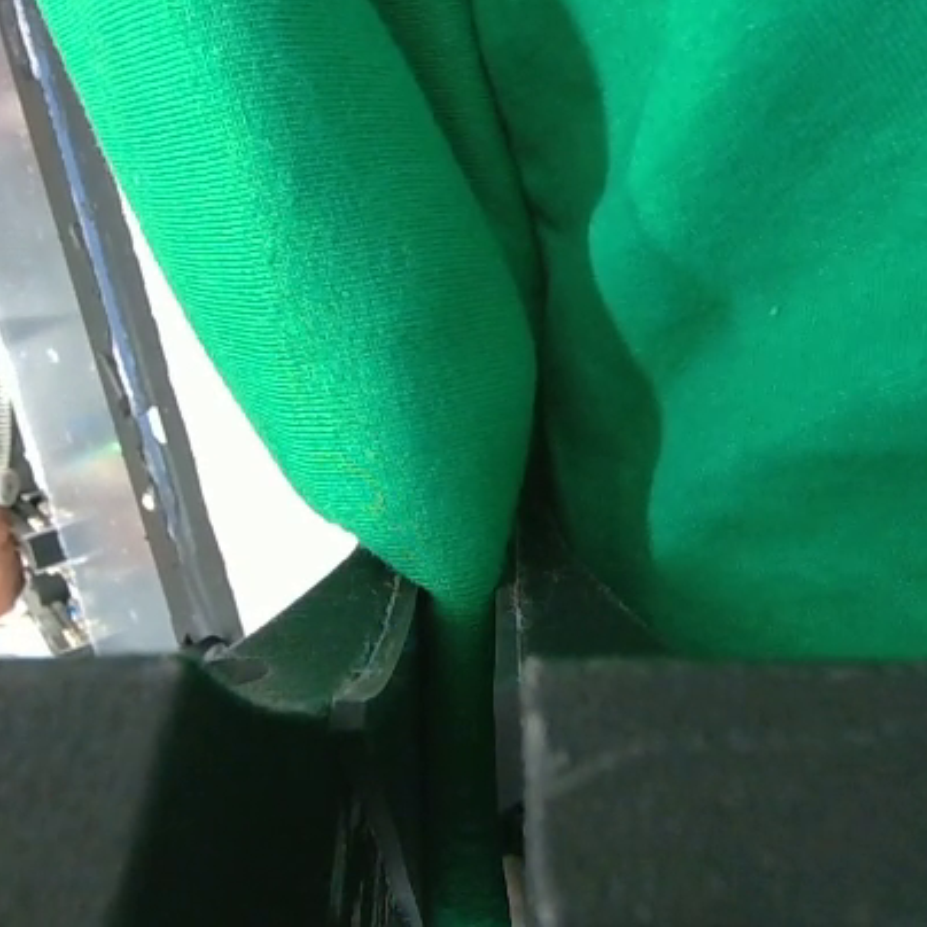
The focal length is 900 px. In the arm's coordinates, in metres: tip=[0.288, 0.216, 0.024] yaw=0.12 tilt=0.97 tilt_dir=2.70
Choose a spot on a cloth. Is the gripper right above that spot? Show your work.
Cloth: pixel (845, 262)
Spot straight below the gripper: (477, 499)
Error right in the picture ~ 0.057 m
Error up in the picture ~ 0.052 m
Picture right, in the arm's axes = (cos(yaw), sin(yaw)) = (cos(0.12), sin(0.12)) = (0.993, 0.120)
Picture up, in the arm's axes = (-sin(yaw), cos(yaw)) = (-0.120, 0.993)
Move = error right * picture right + error up * picture up = 0.057 * (0.993, 0.120) + 0.052 * (-0.120, 0.993) = (0.050, 0.058) m
Goal = tip + move = (0.288, 0.216) + (0.050, 0.058) = (0.338, 0.274) m
Length of the move = sqrt(0.050**2 + 0.058**2) = 0.077 m
Lined up (within 0.02 m)? 0.077 >= 0.02, so no
